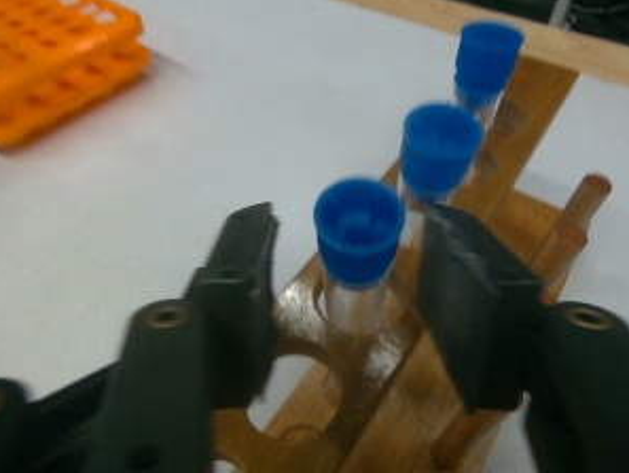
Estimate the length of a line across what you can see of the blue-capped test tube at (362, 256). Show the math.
Physical span ≈ 1.0 cm
Edge pixels: (322, 256), (392, 256)
Span in the image = 392 − 322 = 70 px
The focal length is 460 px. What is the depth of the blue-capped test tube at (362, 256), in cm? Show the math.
Distance = focal length × physical span / span in the image = 460 × 1.0 / 70 = 6.6 cm
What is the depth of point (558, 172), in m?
0.262
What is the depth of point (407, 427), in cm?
16.2
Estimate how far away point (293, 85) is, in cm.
32.7
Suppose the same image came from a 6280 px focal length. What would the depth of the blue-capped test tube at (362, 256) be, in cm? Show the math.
Distance = focal length × physical span / span in the image = 6280 × 1.0 / 70 = 89.7 cm
